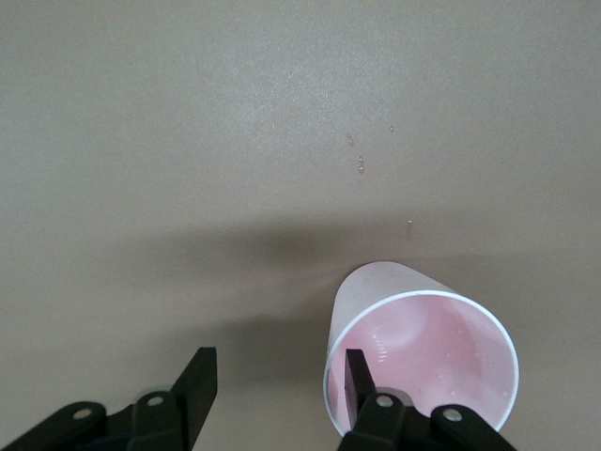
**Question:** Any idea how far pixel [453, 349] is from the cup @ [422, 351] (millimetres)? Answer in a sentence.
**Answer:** In the real scene, pixel [453, 349] and the cup @ [422, 351] are separated by 23 millimetres, point to point.

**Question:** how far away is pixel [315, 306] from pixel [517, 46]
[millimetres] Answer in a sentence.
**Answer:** A straight line from pixel [517, 46] to pixel [315, 306] would be 182 millimetres long.

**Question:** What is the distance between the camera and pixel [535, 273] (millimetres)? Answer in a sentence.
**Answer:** Along the camera's viewing axis, pixel [535, 273] is 217 millimetres out.

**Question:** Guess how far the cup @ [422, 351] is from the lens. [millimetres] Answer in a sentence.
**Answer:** The camera sees the cup @ [422, 351] at a depth of 207 millimetres.

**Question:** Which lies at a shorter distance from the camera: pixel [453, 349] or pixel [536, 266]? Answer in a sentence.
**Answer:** Comparing pixel [453, 349] and pixel [536, 266], the smaller distance from the camera belongs to pixel [453, 349].

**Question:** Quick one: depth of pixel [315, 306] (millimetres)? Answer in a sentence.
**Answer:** The z-distance from the camera to pixel [315, 306] is 220 millimetres.

